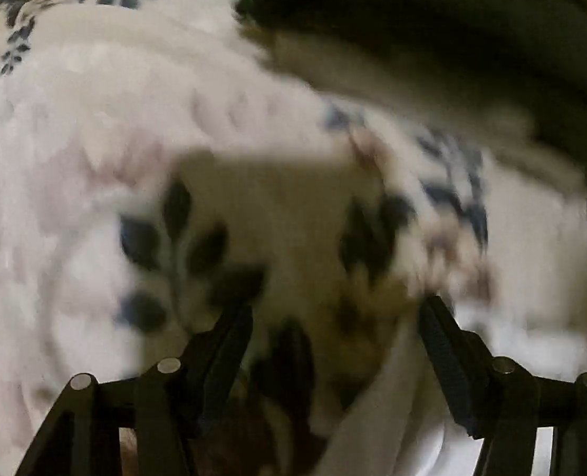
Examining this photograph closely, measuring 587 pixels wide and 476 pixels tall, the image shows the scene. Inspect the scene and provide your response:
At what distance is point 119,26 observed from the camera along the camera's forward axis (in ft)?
0.417

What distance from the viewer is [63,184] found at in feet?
0.360

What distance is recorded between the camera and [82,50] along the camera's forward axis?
0.121 metres

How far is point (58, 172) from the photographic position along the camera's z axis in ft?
0.361

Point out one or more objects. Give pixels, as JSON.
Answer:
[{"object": "white garment", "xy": [385, 454]}]

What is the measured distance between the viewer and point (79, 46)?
0.121 m
